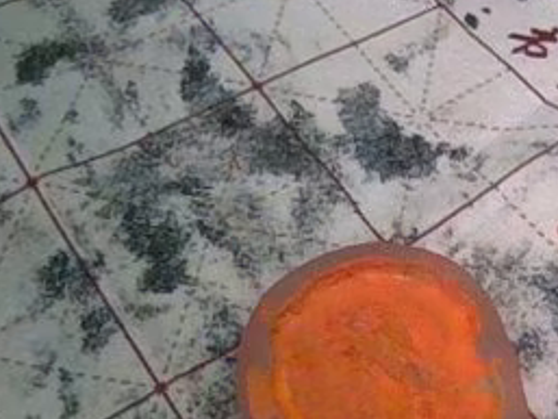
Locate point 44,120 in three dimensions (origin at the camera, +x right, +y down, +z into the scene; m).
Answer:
(-0.089, -0.034, 0.355)

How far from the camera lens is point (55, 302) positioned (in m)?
0.309

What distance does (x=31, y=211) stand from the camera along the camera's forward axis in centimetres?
33.1

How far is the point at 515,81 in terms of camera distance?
359 millimetres

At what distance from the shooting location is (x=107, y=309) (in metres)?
0.306

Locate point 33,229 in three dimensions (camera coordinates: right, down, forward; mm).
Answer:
(-87, 8, 326)

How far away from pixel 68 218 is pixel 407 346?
134mm

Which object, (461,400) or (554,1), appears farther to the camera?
(554,1)

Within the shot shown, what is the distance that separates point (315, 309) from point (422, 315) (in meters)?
0.035

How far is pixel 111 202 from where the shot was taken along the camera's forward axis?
331 millimetres

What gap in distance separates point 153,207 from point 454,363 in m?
0.129

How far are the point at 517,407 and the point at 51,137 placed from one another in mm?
205

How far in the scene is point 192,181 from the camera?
33.6 centimetres

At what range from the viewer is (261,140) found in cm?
34.6

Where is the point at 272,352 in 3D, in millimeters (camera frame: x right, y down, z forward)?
(-2, 46, 276)

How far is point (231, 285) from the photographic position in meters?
0.310

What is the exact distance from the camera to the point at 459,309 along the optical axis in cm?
27.9

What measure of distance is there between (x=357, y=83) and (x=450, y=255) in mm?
91

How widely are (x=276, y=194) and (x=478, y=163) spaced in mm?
80
